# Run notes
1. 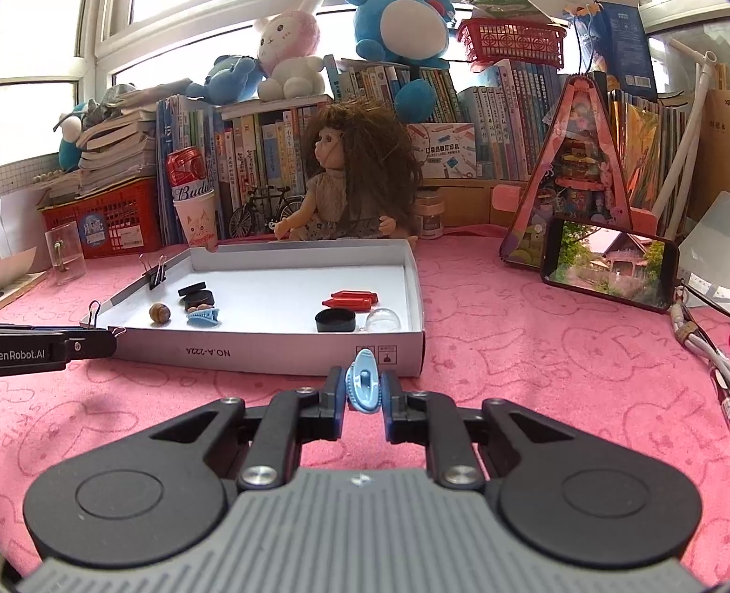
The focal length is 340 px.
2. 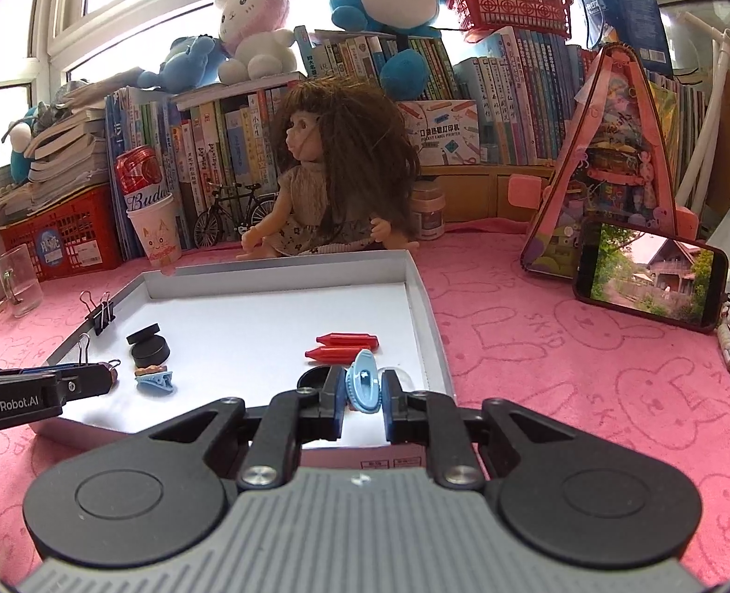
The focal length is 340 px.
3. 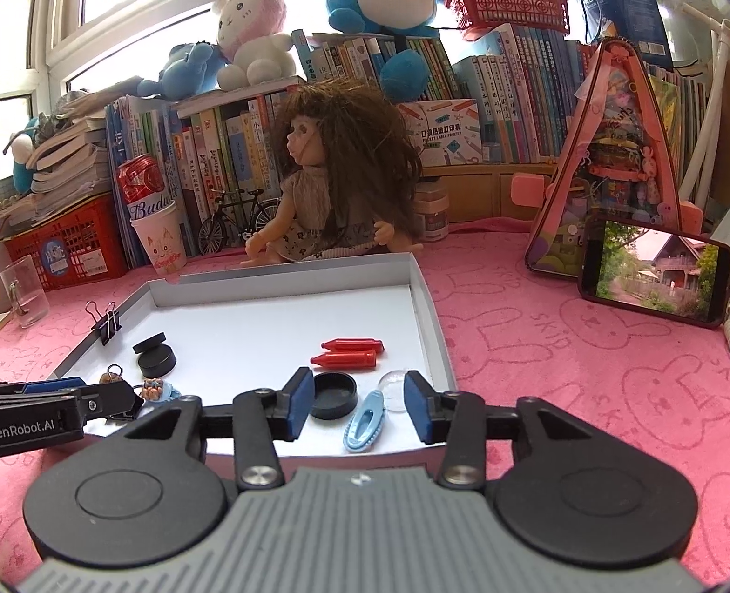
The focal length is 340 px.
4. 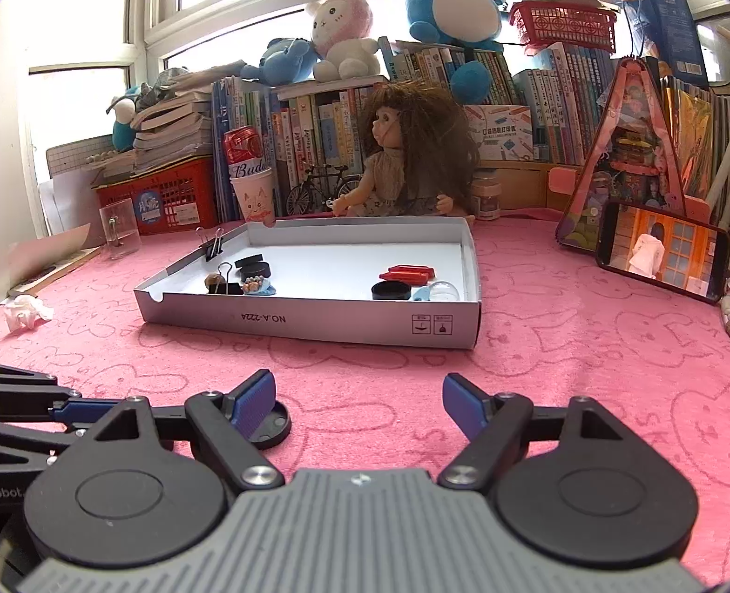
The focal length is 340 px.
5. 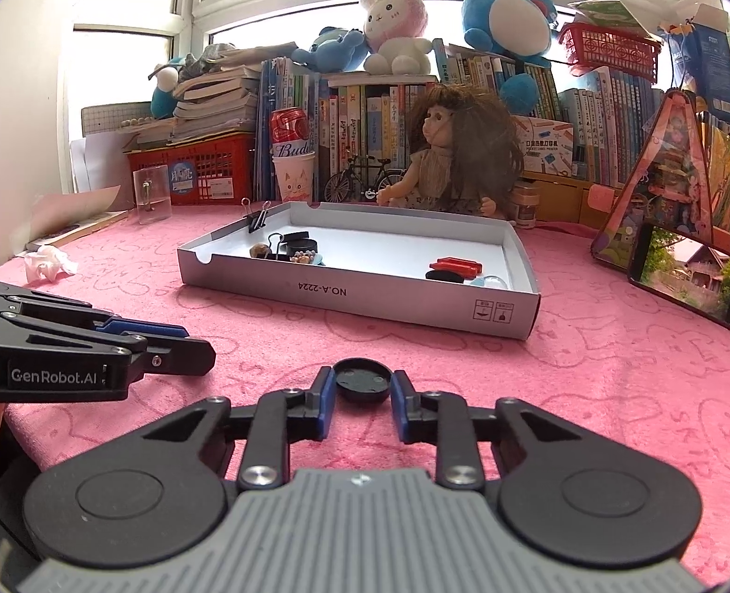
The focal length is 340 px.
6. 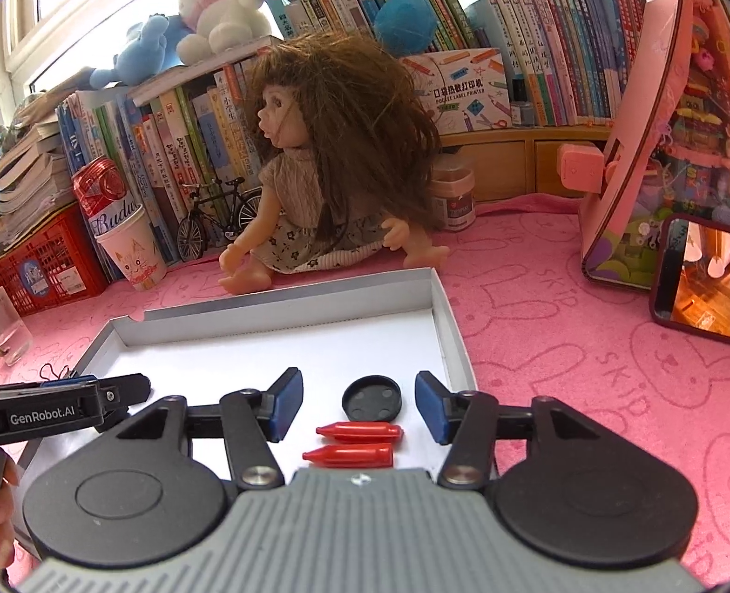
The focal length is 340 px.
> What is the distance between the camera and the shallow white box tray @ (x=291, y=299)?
about 0.251 m
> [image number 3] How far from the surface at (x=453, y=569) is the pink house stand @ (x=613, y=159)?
about 0.352 m
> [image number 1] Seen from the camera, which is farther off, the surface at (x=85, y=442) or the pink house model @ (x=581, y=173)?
the pink house model @ (x=581, y=173)
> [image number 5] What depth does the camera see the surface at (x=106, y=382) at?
about 0.095 m
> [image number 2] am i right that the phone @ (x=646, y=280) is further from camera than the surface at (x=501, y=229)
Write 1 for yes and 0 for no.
0
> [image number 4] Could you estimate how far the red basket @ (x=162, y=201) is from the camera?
about 0.651 m
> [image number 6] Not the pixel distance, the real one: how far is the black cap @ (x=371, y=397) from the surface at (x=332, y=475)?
about 0.137 m
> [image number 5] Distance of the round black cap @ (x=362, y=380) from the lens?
about 0.163 m
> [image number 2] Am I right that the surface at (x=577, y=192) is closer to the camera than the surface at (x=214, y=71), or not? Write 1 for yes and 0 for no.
1
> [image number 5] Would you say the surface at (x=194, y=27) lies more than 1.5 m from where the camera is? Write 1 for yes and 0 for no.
0
